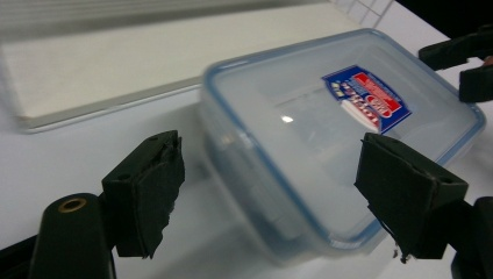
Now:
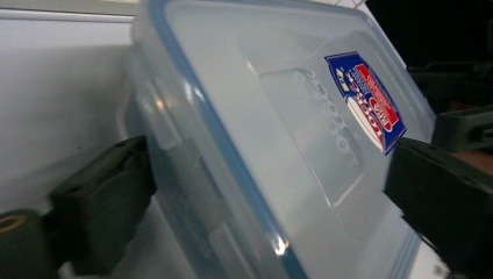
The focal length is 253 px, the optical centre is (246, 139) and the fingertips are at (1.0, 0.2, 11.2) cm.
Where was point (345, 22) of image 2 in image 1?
[349, 44]
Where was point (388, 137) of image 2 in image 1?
[386, 121]
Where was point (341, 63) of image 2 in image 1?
[338, 77]
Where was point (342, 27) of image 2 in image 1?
[344, 49]
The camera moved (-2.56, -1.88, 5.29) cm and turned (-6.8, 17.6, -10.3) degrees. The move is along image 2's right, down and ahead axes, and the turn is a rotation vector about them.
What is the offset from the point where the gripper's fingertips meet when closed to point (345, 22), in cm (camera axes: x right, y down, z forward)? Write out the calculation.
Same point in image 1: (349, 44)
Lens distortion: small
With the camera's turn undone = (349, 44) rotated by (6.8, -17.6, 10.3) degrees = (286, 30)
Shift in x = 286 - 345 = -59 px
Pixels from centre = 286 - 246 = 40 px
Depth = (focal length × move right - pixels from centre × move ahead) / shift = (253 × (-2.56) - 40 × 5.29) / (-59) = (-647.68 - 211.6) / (-59) = -859.28 / (-59) = 14.6 cm
Right of the camera = (x - centre x) × depth / focal length = (345 - 246) × 14.6 / 253 = 5.7 cm
Down from the camera = (y - centre y) × depth / focal length = (22 - 139) × 14.6 / 253 = -6.8 cm
Offset = (right, down, depth) - fingertips = (5.7, -6.8, 14.6) - (1.0, 0.2, 11.2) = (4.7, -7.0, 3.4) cm
Would the fingertips close on that exact spot? no
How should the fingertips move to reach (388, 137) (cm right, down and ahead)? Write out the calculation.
Same point in image 1: (386, 121)
Lens distortion: small
With the camera's turn undone = (386, 121) rotated by (6.8, -17.6, 10.3) degrees = (301, 110)
Shift in x = 301 - 388 = -87 px
Pixels from centre = 301 - 246 = 55 px
Depth = (focal length × move right - pixels from centre × move ahead) / shift = (253 × (-2.56) - 55 × 5.29) / (-87) = (-647.68 - 290.95) / (-87) = -938.63 / (-87) = 10.8 cm
Right of the camera = (x - centre x) × depth / focal length = (388 - 246) × 10.8 / 253 = 6.1 cm
Down from the camera = (y - centre y) × depth / focal length = (137 - 139) × 10.8 / 253 = -0.1 cm
Offset = (right, down, depth) - fingertips = (6.1, -0.1, 10.8) - (1.0, 0.2, 11.2) = (5.1, -0.3, -0.4) cm
Would the fingertips close on that exact spot? no
